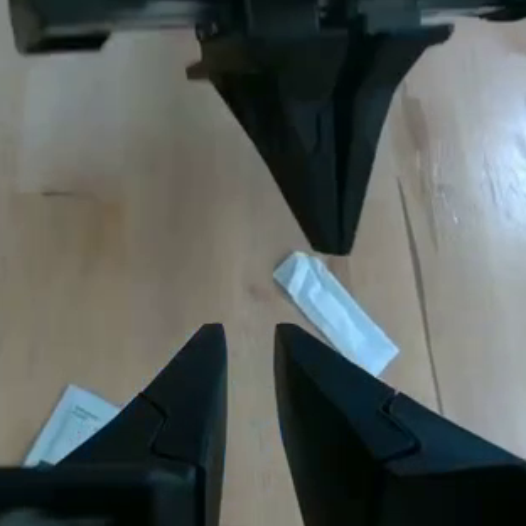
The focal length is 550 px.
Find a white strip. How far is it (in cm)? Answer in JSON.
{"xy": [304, 277], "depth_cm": 23.4}
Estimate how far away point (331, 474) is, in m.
0.074
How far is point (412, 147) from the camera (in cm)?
27.7
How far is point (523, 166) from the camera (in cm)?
29.4
